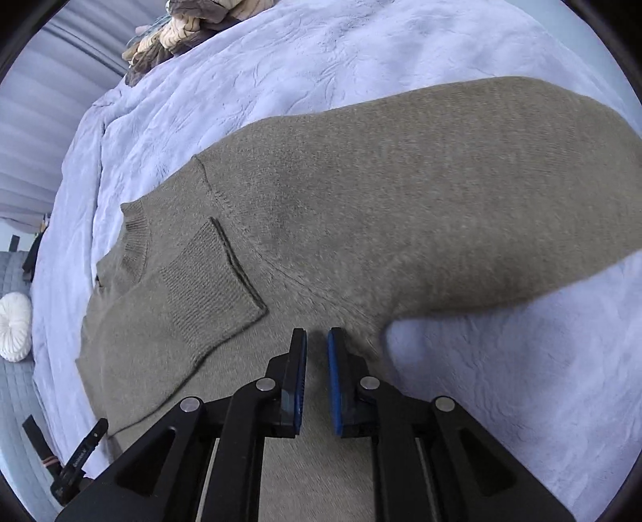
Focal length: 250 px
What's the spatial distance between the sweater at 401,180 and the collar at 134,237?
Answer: Roughly 243 millimeters
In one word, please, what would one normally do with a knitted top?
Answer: Wear
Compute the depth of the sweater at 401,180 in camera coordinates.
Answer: Roughly 120 millimeters
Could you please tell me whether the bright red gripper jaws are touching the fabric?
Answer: The gripper jaws are actually black with blue edges, not bright red, and I can't be certain whether they are touching the fabric.
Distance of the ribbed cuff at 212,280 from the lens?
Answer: Roughly 156 millimeters
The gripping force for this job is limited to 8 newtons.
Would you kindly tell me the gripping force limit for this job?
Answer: 8 newtons
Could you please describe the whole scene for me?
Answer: A grey-brown knitted top lies on a pale, wrinkled bedcover, with one sleeve folded across its body and the other stretched out to the right. Two black gripper jaws reach in from the bottom of the view. Some bunched-up fabric sits at the top left, and a round white object is at the left edge.
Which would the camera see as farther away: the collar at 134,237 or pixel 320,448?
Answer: The collar at 134,237
